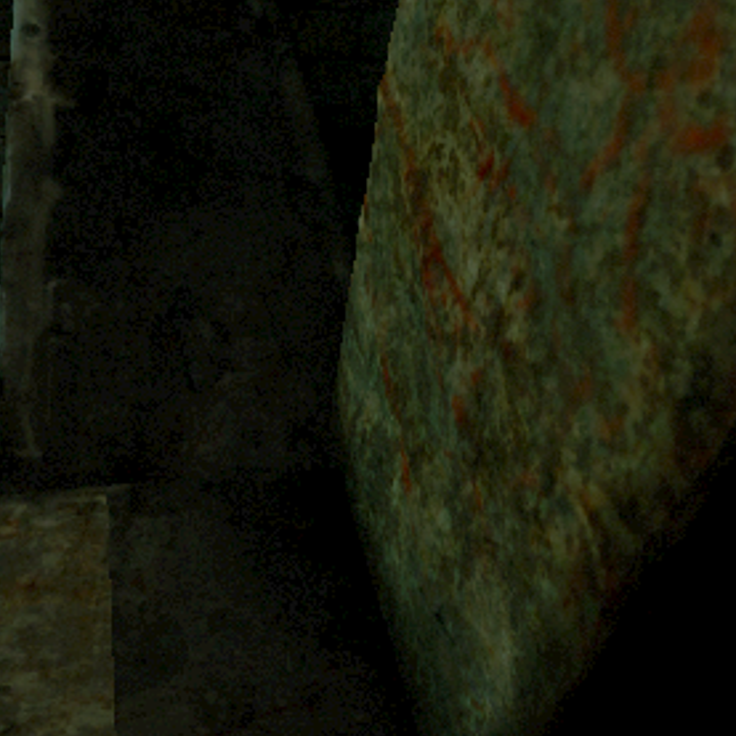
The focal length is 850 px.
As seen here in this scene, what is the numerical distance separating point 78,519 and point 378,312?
64 cm

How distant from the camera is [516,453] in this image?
0.88 m

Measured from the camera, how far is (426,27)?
104 cm

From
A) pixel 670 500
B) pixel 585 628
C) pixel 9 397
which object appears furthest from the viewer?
pixel 9 397

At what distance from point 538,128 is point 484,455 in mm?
350

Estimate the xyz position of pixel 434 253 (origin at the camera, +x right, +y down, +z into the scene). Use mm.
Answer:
(71, -137, 1039)

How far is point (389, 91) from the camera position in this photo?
1.18 metres

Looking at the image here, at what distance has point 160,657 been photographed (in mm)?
1256

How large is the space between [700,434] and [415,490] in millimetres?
598

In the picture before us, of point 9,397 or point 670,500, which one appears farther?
point 9,397

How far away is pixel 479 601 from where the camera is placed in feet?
3.27

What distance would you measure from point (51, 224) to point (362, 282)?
2.70 ft

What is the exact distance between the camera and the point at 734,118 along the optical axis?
1.88ft

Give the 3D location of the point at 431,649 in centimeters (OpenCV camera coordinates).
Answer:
(8, 38, 117)

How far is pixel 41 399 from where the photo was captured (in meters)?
1.54

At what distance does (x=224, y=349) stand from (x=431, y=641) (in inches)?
29.8

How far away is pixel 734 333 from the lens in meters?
0.59

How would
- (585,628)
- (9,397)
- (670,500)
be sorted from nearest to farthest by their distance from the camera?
(670,500) → (585,628) → (9,397)

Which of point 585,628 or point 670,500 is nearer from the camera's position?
point 670,500

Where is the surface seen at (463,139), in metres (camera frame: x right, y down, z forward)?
(0.10, -0.25, 0.96)

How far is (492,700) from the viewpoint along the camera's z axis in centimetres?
98

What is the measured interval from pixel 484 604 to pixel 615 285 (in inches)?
17.3
